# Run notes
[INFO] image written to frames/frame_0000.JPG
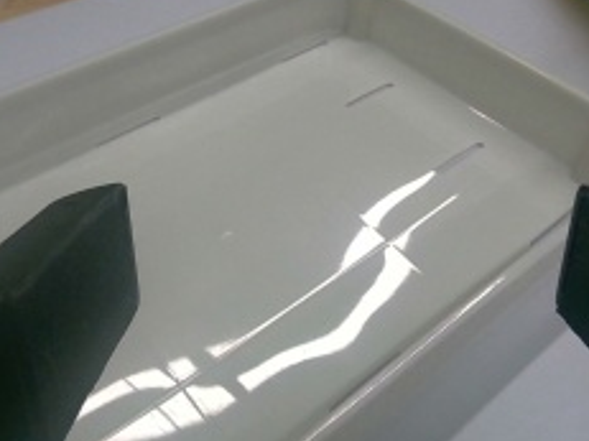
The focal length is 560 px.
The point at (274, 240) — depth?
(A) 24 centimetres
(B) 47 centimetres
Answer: A
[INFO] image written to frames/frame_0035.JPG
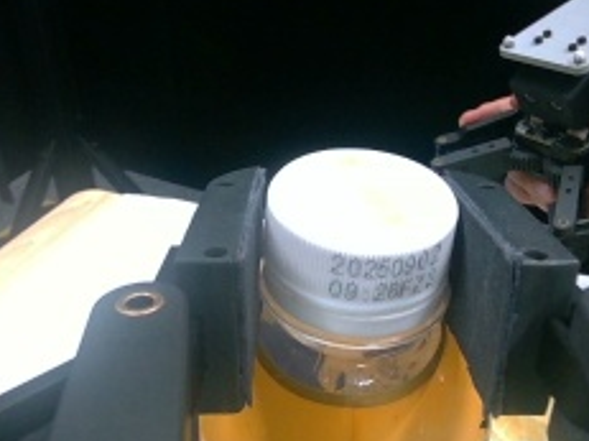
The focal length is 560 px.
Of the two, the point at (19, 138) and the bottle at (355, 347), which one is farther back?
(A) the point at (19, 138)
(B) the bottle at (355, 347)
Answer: A
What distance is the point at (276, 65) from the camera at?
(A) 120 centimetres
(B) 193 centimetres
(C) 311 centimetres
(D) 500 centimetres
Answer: A
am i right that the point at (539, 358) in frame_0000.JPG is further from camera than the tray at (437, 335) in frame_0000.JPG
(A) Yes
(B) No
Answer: A
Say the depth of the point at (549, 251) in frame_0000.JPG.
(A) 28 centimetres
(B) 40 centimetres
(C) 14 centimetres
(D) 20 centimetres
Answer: D
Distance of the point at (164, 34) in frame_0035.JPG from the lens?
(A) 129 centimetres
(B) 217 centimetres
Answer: A
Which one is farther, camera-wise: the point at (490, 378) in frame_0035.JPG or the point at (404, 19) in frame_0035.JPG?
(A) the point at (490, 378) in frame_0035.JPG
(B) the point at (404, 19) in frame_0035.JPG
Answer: B
